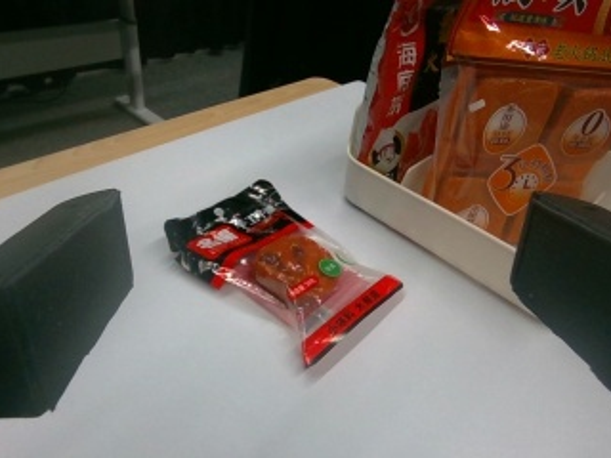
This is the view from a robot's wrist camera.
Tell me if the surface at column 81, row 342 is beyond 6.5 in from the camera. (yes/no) No
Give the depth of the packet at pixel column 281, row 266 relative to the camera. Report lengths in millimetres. 291 mm
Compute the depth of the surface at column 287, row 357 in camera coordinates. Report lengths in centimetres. 26.0 cm
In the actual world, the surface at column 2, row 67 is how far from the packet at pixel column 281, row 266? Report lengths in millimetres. 1633 mm
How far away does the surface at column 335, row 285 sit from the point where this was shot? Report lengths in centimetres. 29.3 cm
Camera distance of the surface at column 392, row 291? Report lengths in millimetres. 304 mm
